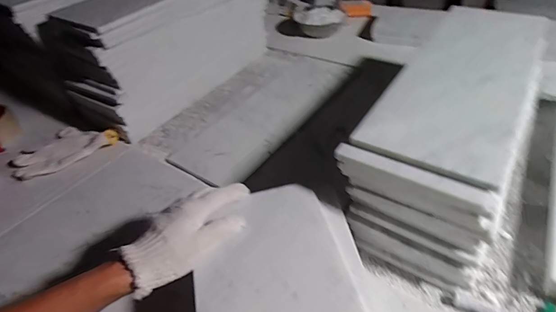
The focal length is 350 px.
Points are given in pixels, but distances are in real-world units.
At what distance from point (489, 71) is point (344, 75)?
0.384 meters

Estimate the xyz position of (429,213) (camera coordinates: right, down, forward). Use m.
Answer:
(0.160, 0.061, 0.369)

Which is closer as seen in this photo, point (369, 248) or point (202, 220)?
point (202, 220)

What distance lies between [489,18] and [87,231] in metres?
0.748

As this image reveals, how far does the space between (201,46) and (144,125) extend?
0.218 meters

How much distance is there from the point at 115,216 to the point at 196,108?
0.322 meters

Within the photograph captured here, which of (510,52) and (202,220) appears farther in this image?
(510,52)

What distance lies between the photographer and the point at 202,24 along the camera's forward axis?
2.459ft

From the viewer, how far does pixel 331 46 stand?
98.2cm

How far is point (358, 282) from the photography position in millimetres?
347

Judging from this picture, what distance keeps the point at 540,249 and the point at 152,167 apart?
595 millimetres

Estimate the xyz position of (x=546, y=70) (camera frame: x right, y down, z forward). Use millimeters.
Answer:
(585, -187, 761)

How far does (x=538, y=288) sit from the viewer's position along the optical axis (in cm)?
42.1

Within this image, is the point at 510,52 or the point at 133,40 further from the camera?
the point at 133,40

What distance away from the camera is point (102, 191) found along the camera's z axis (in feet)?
1.893

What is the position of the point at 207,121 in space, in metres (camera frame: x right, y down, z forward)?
(-0.146, -0.071, 0.721)

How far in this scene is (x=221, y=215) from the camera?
387mm

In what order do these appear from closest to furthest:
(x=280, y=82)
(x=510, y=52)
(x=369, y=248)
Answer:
(x=369, y=248) → (x=510, y=52) → (x=280, y=82)

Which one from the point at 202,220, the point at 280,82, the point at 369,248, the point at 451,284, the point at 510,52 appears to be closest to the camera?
the point at 202,220

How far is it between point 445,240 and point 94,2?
766mm

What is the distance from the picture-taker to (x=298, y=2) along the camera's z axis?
1185 mm

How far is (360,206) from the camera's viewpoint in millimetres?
438

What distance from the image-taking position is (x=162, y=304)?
41.8cm
